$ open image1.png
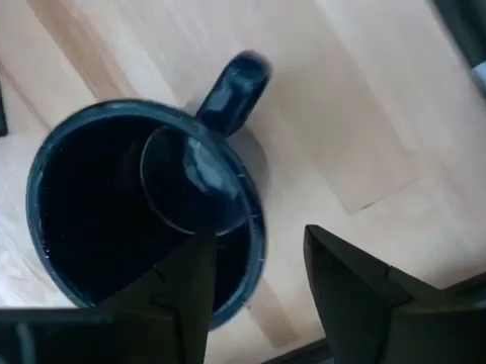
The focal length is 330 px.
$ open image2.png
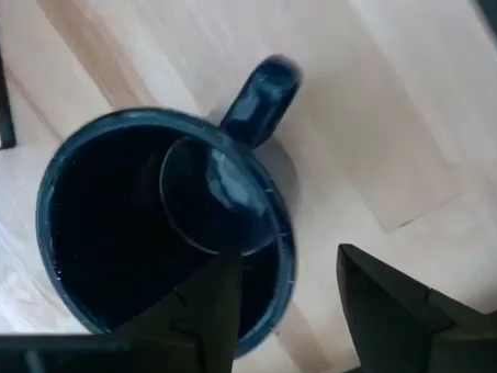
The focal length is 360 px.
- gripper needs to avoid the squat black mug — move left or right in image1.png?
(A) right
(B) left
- (A)
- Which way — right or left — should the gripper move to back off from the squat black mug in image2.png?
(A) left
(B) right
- (B)
